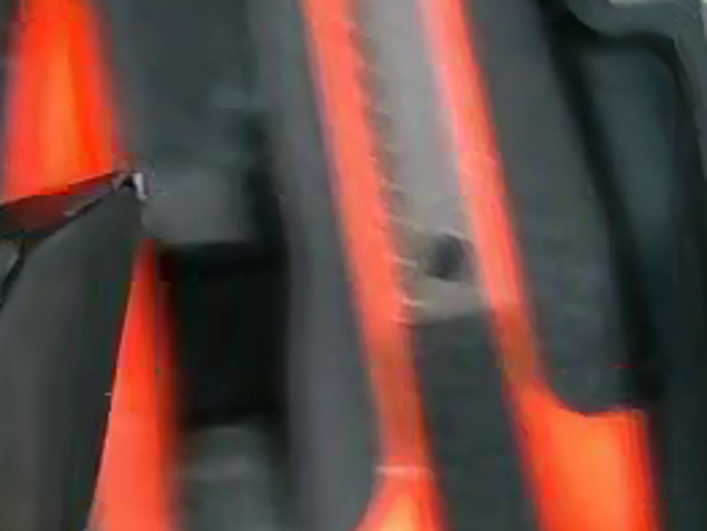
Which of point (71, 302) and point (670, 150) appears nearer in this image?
point (71, 302)

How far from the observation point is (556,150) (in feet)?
0.39

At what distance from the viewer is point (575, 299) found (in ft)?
0.38

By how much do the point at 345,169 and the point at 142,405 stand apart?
35 millimetres

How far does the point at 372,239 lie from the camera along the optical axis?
11.9cm

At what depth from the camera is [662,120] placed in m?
0.12

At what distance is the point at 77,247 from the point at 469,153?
1.91 inches

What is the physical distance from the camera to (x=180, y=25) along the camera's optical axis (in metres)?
0.13

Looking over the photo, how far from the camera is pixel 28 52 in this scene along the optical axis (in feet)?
0.43

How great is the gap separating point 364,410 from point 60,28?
0.06m

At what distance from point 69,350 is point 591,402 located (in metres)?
0.06

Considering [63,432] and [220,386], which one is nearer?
[63,432]

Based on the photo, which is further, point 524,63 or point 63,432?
point 524,63

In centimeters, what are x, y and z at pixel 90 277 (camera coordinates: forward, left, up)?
(9.3, 2.2, -0.1)

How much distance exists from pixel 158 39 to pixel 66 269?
0.171ft

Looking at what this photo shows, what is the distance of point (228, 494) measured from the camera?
12.4 cm

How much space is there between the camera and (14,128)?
130 millimetres

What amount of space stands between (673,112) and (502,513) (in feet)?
0.16

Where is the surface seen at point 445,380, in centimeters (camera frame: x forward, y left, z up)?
(11.6, -1.0, -1.2)

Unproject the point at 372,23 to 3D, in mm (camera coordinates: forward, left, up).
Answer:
(124, -2, 28)

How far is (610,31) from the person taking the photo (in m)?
0.12
